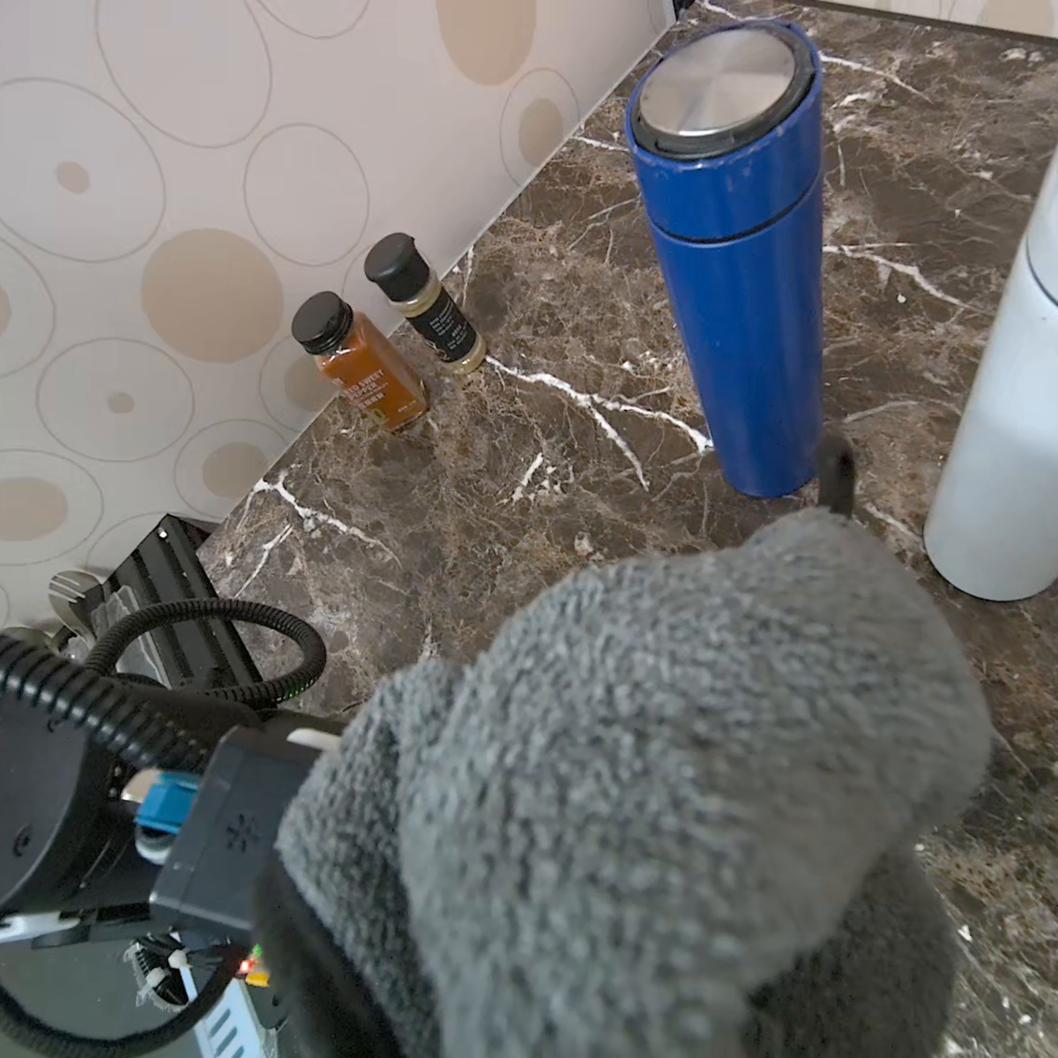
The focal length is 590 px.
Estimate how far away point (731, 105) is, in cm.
18.0
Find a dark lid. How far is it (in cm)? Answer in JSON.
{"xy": [397, 266], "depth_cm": 41.0}
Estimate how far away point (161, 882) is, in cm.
12.5
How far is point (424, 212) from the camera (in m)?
0.57
